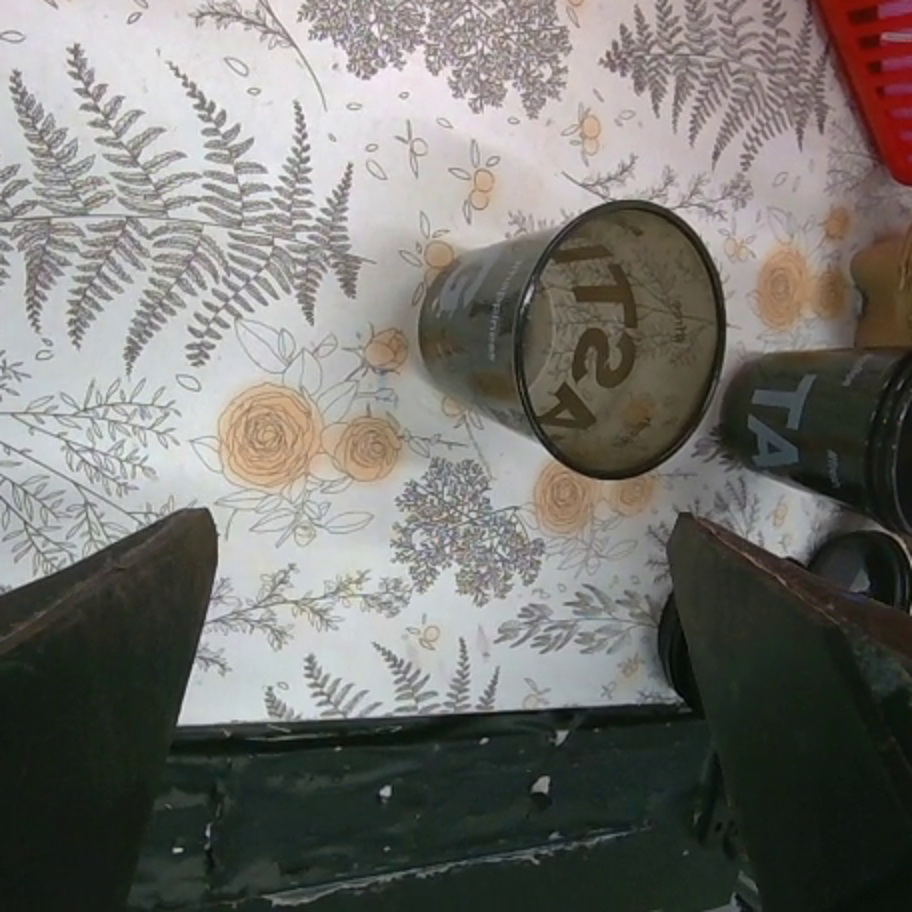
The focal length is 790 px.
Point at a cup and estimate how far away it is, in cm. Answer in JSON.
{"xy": [579, 331], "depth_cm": 32.3}
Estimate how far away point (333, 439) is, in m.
0.306
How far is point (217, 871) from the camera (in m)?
0.314
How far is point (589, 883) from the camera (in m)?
0.423
